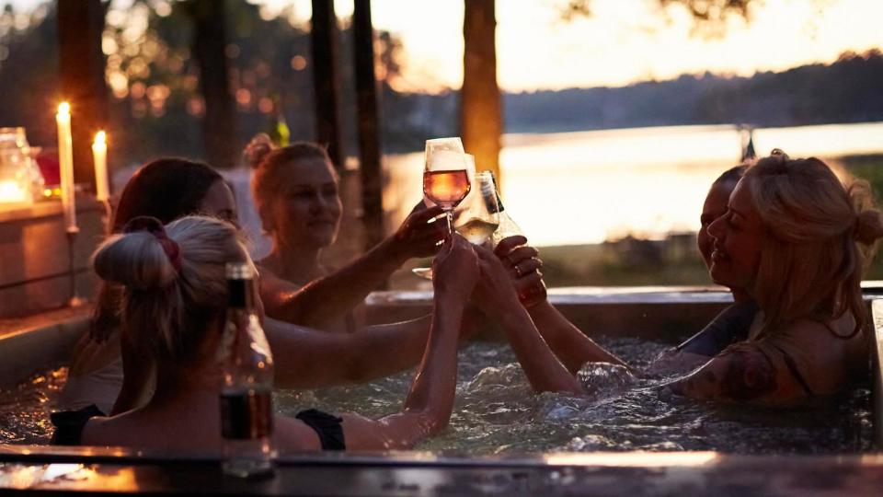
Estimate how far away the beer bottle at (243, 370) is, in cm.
174.0
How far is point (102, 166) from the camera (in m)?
4.84
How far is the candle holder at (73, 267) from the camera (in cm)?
488.3
